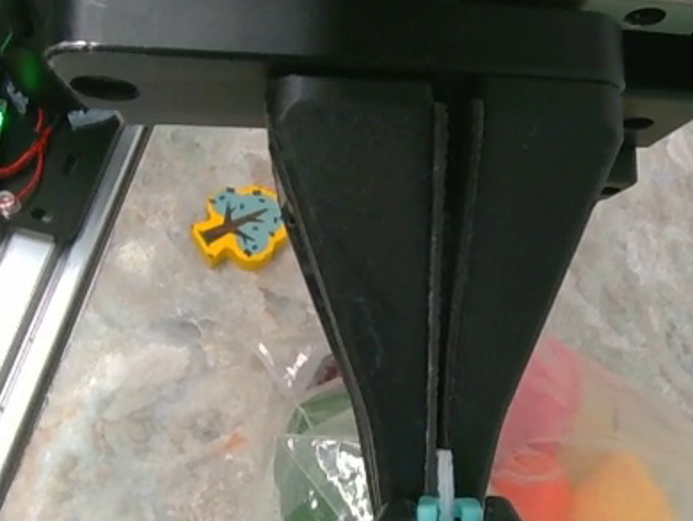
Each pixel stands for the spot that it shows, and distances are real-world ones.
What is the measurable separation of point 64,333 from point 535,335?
1.097 ft

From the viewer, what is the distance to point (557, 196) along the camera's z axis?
0.287ft

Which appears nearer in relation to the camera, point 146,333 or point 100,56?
point 100,56

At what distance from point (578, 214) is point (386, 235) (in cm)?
2.5

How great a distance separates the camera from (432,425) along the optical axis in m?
0.094

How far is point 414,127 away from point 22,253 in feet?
1.165

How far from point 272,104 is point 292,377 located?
0.317 meters

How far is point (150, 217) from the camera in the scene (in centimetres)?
41.4

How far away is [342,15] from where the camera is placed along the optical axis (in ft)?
0.274

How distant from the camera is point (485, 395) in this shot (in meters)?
0.094

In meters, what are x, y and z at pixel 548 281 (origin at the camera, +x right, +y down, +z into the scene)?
(0.027, 0.003, 0.090)

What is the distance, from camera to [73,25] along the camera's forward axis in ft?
0.269

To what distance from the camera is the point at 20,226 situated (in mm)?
387

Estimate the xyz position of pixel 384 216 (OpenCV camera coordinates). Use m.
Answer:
(0.005, -0.006, 0.087)

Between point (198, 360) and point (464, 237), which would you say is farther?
point (198, 360)

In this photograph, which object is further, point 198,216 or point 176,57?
point 198,216

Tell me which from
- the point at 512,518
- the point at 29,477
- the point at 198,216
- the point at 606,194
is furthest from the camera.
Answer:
the point at 198,216

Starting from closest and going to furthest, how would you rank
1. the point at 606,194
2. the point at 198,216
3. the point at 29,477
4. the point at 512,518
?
the point at 512,518, the point at 606,194, the point at 29,477, the point at 198,216

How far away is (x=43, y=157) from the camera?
40.1 cm

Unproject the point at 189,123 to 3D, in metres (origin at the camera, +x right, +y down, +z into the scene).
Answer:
(-0.023, -0.020, 0.108)

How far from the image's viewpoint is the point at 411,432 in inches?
3.69
